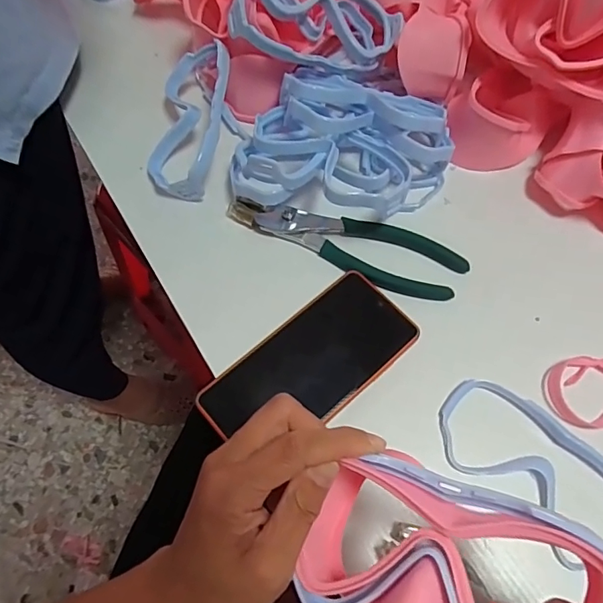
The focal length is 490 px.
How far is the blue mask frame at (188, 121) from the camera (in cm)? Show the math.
Edges: (214, 41), (178, 199)
Physical size parallel to the image plane ≈ 14.7 cm
Apparent size = √((214 - 178)² + (199 - 41)²) = 162 px
Depth = focal length × physical size / apparent size = 490 × 14.7 / 162 = 44.5 cm
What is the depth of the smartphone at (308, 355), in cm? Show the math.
Edges: (222, 438), (391, 302)
Physical size parallel to the image plane ≈ 16.2 cm
Apparent size = √((391 - 222)² + (438 - 302)²) = 217 px
Depth = focal length × physical size / apparent size = 490 × 16.2 / 217 = 36.6 cm
